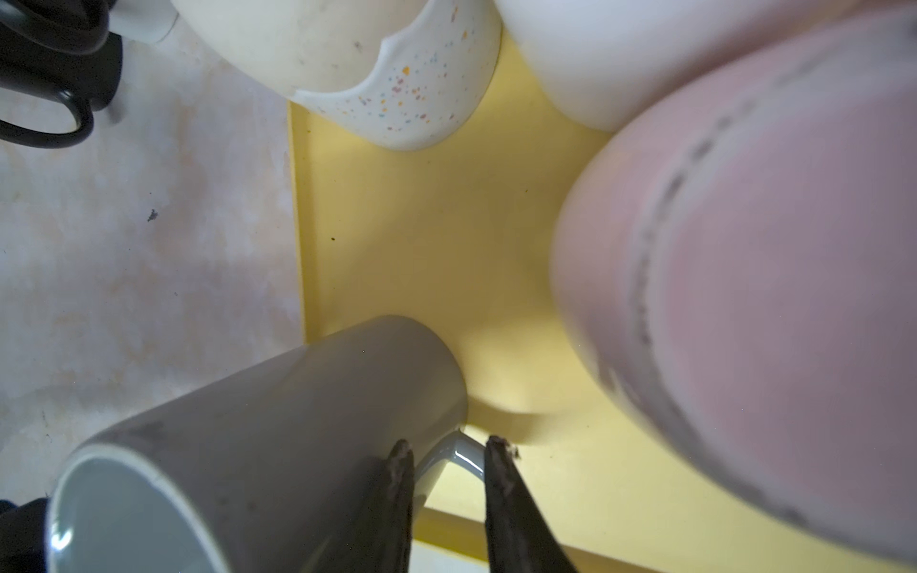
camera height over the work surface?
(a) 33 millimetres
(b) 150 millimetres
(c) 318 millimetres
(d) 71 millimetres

(b) 150 millimetres

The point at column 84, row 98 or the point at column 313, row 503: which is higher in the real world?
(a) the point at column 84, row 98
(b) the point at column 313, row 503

(b) the point at column 313, row 503

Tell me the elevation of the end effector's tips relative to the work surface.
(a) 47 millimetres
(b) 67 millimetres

(b) 67 millimetres

